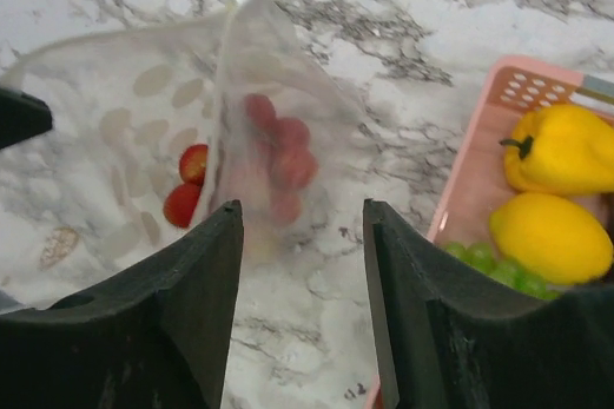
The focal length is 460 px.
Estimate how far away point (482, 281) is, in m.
0.081
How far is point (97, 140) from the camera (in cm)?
48.5
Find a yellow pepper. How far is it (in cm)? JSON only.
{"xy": [563, 151], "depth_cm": 34.2}
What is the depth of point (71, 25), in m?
0.519
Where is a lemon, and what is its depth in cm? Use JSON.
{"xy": [553, 237], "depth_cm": 34.2}
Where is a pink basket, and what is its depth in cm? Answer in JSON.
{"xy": [522, 84], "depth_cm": 36.7}
